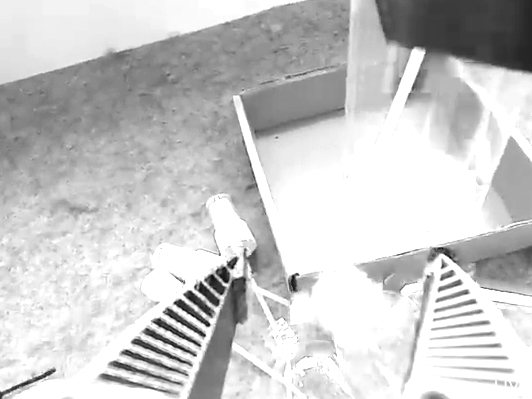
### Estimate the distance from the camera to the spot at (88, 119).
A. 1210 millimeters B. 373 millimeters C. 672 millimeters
B. 373 millimeters

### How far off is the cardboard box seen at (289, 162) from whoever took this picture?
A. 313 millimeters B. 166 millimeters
A. 313 millimeters

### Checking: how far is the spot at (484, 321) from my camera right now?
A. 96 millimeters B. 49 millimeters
A. 96 millimeters

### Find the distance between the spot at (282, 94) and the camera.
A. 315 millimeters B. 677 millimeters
A. 315 millimeters

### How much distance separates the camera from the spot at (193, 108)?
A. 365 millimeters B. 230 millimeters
A. 365 millimeters

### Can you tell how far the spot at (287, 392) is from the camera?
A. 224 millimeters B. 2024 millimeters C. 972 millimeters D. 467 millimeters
A. 224 millimeters

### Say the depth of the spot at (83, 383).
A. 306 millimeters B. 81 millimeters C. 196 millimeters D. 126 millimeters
B. 81 millimeters

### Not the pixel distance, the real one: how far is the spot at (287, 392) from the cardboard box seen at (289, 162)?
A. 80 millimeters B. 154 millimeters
B. 154 millimeters

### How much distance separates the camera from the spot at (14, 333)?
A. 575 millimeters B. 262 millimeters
B. 262 millimeters

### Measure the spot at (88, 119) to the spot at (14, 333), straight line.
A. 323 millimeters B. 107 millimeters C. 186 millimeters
C. 186 millimeters

